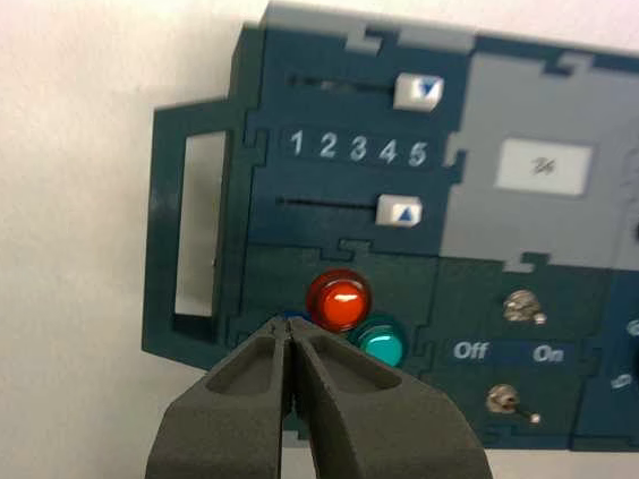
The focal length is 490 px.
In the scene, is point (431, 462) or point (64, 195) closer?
point (431, 462)

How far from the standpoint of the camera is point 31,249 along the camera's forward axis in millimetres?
294

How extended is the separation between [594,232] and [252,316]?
0.187 meters

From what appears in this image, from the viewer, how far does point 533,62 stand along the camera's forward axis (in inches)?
10.02

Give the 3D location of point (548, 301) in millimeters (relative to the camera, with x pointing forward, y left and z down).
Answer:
(282, -123, 34)

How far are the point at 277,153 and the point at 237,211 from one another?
3.3 cm

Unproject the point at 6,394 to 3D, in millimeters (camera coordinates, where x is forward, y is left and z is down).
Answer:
(306, 213, 106)

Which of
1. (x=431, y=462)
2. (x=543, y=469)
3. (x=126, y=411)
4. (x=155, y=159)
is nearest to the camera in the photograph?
(x=431, y=462)

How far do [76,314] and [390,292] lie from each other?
204mm

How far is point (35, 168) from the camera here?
0.286m

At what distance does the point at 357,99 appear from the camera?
23.7 cm

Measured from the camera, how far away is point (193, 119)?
221 millimetres

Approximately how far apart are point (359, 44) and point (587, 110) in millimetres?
123

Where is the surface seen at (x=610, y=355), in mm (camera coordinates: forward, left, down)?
(298, -163, 66)

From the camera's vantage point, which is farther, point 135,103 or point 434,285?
point 135,103

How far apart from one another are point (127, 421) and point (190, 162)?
0.187 m

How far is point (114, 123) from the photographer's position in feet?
0.962

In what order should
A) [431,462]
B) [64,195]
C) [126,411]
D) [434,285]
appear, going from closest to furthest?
[431,462] < [434,285] < [64,195] < [126,411]

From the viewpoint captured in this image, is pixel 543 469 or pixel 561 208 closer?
pixel 561 208

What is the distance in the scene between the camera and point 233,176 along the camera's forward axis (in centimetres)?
23.0

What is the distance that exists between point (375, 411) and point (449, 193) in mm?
189

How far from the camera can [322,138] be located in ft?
0.776

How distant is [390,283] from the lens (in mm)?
259
